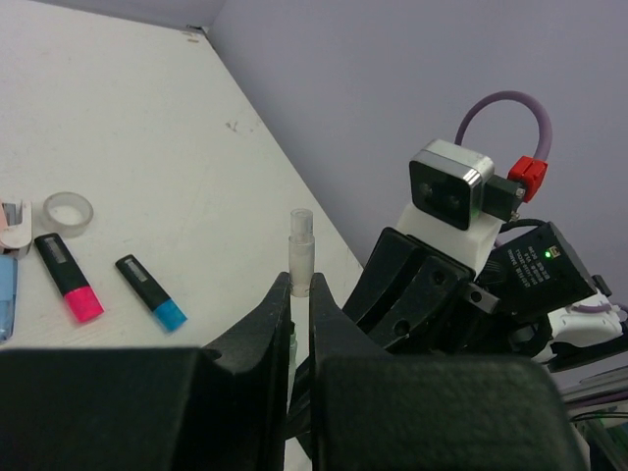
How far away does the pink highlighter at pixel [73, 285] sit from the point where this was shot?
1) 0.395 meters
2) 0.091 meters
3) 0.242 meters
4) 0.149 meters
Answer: 1
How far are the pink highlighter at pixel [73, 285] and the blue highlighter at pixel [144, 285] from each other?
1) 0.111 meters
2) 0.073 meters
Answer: 2
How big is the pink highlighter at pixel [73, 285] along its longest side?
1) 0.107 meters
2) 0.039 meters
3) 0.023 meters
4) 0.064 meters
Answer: 1
